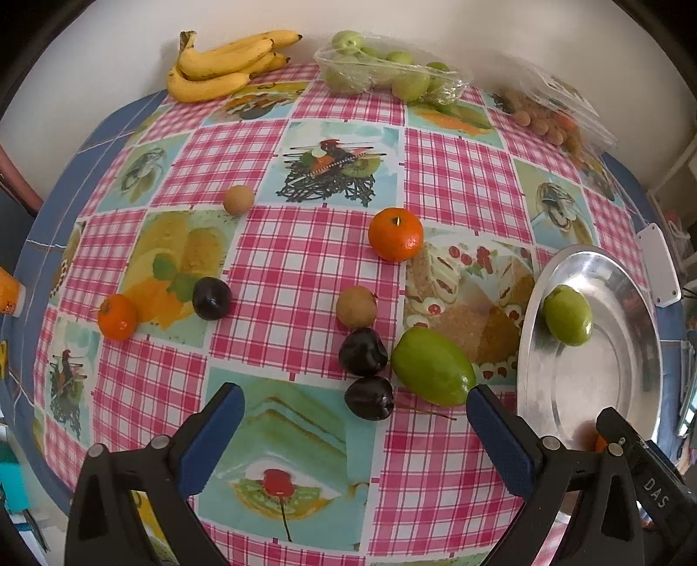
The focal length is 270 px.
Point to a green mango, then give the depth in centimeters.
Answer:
[431, 366], 13.8 centimeters

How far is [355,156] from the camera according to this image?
0.727ft

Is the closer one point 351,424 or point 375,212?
point 351,424

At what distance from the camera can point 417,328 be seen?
14.9 centimetres

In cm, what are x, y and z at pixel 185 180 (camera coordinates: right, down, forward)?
(-17.3, -13.0, 21.4)

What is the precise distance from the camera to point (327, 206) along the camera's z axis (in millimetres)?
202

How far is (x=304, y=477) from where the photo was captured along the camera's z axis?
14.2 centimetres

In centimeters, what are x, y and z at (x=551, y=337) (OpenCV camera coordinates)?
(16.2, 2.5, 17.4)

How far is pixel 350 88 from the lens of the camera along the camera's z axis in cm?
24.1

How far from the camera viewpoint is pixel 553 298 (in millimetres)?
160

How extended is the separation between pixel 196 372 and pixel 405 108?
340 mm

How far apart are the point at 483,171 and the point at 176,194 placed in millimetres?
309

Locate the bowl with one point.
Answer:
(609, 271)

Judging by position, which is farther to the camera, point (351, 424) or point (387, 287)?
point (387, 287)

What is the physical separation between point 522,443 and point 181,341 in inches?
8.20

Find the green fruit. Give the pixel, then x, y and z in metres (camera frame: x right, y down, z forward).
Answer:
(567, 315), at (0.156, 0.006, 0.150)

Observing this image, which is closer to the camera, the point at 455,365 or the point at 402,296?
the point at 455,365

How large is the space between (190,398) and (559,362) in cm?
28.4

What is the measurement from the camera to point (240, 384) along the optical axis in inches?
6.29

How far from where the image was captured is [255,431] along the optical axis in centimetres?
15.0

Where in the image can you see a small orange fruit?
(117, 316)
